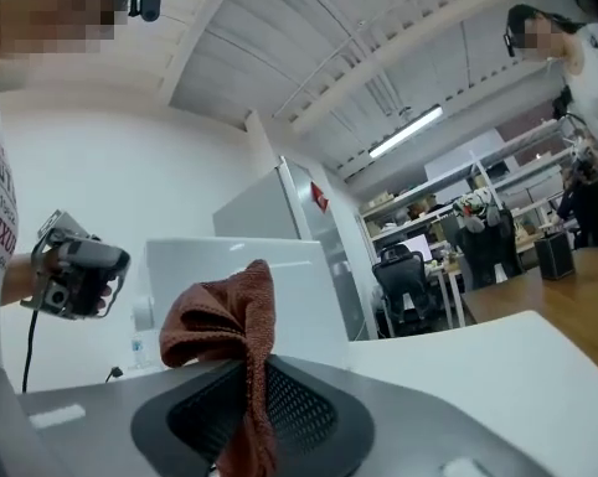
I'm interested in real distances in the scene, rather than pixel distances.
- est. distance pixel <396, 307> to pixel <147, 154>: 2503 millimeters
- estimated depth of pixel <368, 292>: 2440 millimeters
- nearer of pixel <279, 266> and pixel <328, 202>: Pixel <279, 266>
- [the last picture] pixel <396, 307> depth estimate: 1760 millimeters
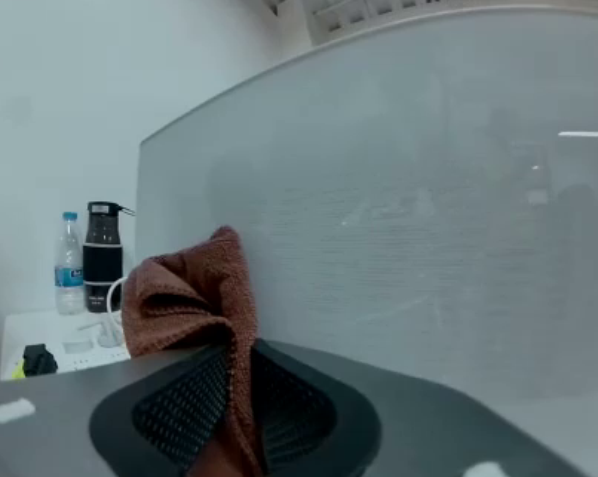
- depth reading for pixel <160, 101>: 561 millimeters
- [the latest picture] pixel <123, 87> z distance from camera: 443 millimeters
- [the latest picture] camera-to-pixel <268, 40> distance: 1207 millimeters
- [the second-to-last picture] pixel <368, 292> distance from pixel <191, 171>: 2422 millimeters
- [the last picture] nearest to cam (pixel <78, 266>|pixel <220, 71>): Pixel <78, 266>
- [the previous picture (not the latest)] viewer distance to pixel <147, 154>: 1002 millimeters
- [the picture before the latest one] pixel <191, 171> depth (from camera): 1221 millimeters
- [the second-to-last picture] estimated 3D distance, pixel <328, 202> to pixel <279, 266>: 869 millimeters
